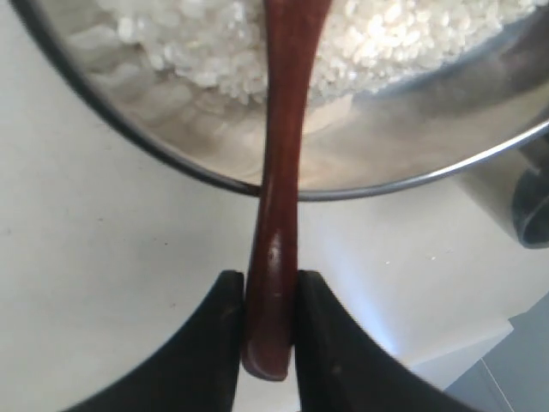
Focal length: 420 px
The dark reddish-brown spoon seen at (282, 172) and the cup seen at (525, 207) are 8.4 centimetres apart.
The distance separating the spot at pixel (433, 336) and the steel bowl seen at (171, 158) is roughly 55.4 centimetres.
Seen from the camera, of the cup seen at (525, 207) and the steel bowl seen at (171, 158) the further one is the cup.
